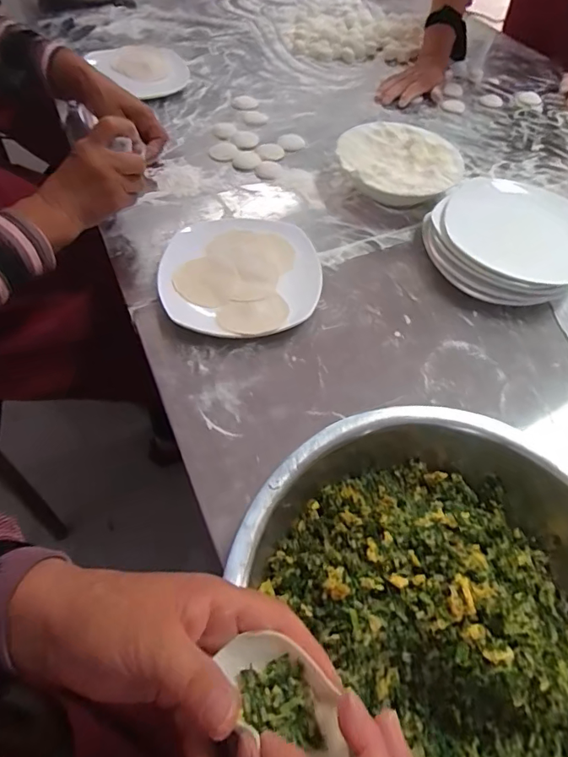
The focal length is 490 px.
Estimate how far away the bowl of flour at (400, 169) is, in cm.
69.4
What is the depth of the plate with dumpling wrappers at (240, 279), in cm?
56.9
